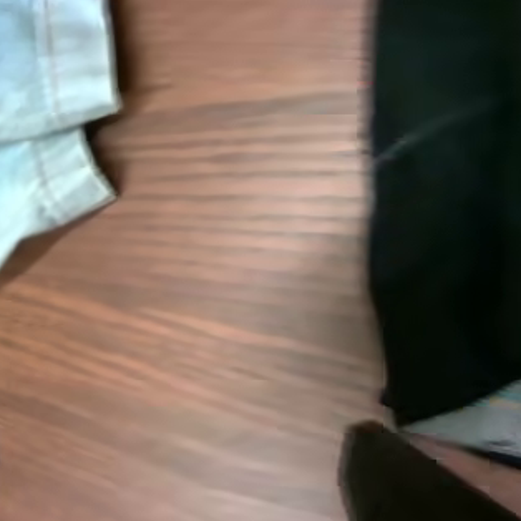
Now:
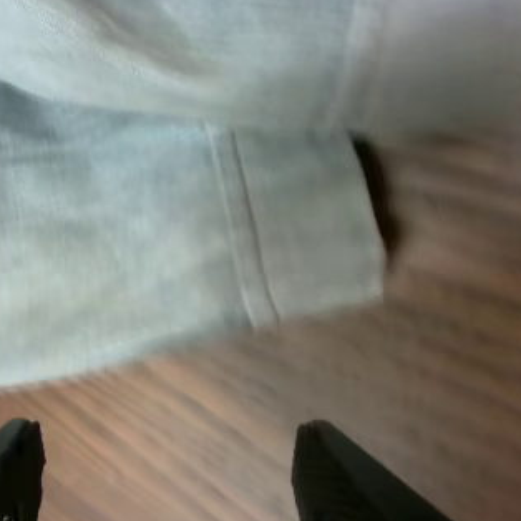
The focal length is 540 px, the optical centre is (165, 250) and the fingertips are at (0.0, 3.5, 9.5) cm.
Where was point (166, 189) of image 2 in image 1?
[13, 177]
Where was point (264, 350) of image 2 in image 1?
[66, 261]
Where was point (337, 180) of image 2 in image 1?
[72, 145]
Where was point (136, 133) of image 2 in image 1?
out of view
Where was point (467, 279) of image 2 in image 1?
[155, 191]
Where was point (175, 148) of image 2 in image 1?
[15, 157]
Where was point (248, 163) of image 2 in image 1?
[40, 152]
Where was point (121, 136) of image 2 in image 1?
out of view
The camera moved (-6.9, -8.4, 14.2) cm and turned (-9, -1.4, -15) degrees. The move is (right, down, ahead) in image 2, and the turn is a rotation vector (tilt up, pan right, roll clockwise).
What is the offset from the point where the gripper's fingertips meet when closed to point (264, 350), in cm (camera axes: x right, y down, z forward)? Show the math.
In image 1: (66, 261)
Lens distortion: small
Without the rotation = (66, 261) rotated by (9, 1.4, 15) degrees = (90, 152)
Shift in y = 152 − 350 = -198 px
Pixels from centre = 152 − 250 = -98 px
Depth = (focal length × move down − pixels from centre × move ahead) / shift = (540 × (-8.4) − (-98) × 14.2) / (-198) = (-4536 − (-1391.6)) / (-198) = -3144.4 / (-198) = 15.9 cm
Right of the camera = (x − centre x) × depth / focal length = (264 − 165) × 15.9 / 540 = 2.9 cm
Down from the camera = (y − centre y) × depth / focal length = (350 − 250) × 15.9 / 540 = 2.9 cm
From the fingertips = (right, down, depth) − fingertips = (2.9, 2.9, 15.9) − (0.0, 3.5, 9.5) = (2.9, -0.6, 6.4) cm
Between the fingers? no
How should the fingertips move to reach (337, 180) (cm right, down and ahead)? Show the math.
In image 1: (72, 145)
Lens distortion: small
Without the rotation = (72, 145) rotated by (9, 1.4, 15) degrees = (124, 35)
Shift in x = 124 − 337 = -213 px
Pixels from centre = 124 − 165 = -41 px
Depth = (focal length × move right − pixels from centre × move ahead) / shift = (540 × (-6.9) − (-41) × 14.2) / (-213) = (-3726 − (-582.2)) / (-213) = -3143.8 / (-213) = 14.8 cm
Right of the camera = (x − centre x) × depth / focal length = (337 − 165) × 14.8 / 540 = 4.7 cm
Down from the camera = (y − centre y) × depth / focal length = (180 − 250) × 14.8 / 540 = -1.9 cm
From the fingertips = (right, down, depth) − fingertips = (4.7, -1.9, 14.8) − (0.0, 3.5, 9.5) = (4.7, -5.4, 5.3) cm
Between the fingers? no
